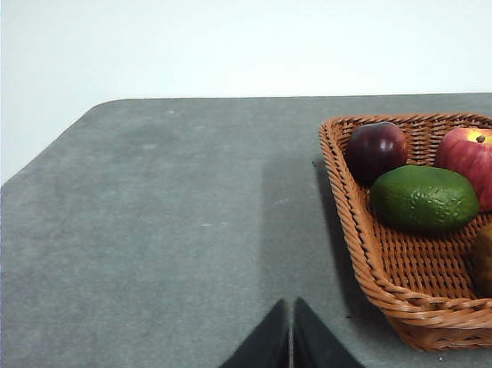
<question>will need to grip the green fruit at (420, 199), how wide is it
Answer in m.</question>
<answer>I'd estimate 0.05 metres.</answer>
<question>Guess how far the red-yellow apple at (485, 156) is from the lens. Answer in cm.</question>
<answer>Estimated at 33 centimetres.</answer>
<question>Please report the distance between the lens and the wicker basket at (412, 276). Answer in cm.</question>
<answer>The camera is 30 centimetres from the wicker basket at (412, 276).</answer>
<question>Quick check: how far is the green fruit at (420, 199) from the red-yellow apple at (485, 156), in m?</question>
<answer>roughly 0.07 metres</answer>
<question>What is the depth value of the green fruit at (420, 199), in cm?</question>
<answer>Roughly 31 centimetres from the viewpoint.</answer>
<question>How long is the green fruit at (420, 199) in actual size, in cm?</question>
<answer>close to 8 centimetres</answer>
